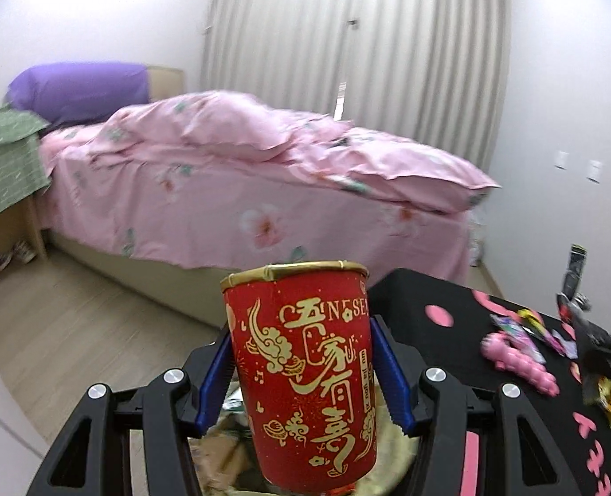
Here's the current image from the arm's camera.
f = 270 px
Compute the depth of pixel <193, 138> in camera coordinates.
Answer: ~58.4 centimetres
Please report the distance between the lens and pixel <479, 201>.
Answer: ~47.3 centimetres
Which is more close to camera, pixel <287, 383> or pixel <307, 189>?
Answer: Pixel <287, 383>
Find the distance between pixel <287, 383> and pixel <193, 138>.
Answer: ~64.7 centimetres
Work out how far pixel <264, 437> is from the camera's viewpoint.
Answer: ~8.1 centimetres
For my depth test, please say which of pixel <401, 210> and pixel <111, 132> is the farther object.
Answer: Pixel <111, 132>
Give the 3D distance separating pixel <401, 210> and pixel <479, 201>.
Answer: ~17.4 centimetres
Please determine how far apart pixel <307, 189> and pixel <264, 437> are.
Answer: ~53.4 centimetres
